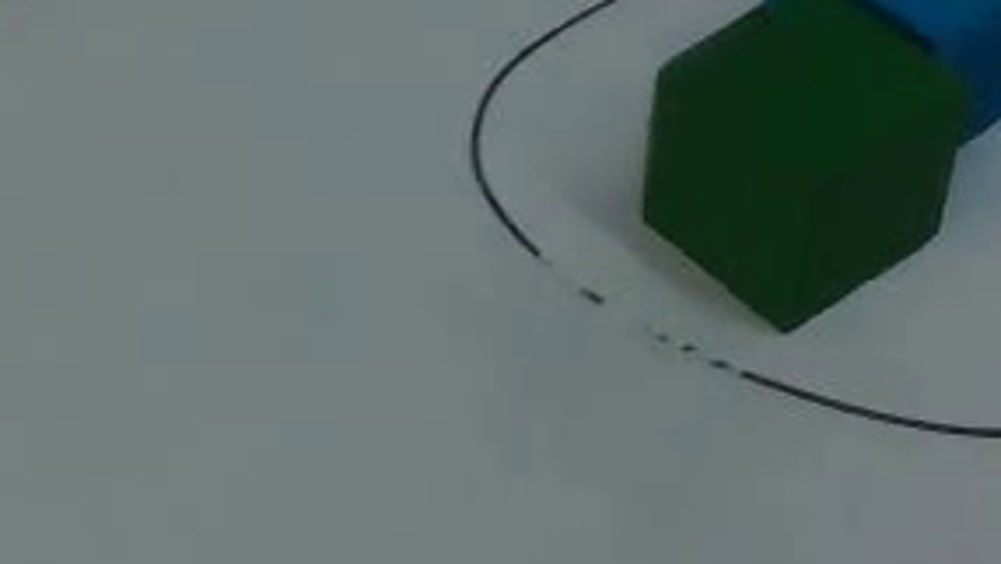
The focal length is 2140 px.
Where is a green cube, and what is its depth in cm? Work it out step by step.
Location: (806, 127)
Edges: (704, 265), (897, 29)
Size in the image = √((897 - 704)² + (265 - 29)²) = 305 px
Actual size ≈ 6.7 cm
Depth = focal length × actual size / size in the image = 2140 × 6.7 / 305 = 47.0 cm
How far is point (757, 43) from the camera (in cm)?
48.5
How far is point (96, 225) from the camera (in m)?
0.54
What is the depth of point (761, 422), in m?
0.48
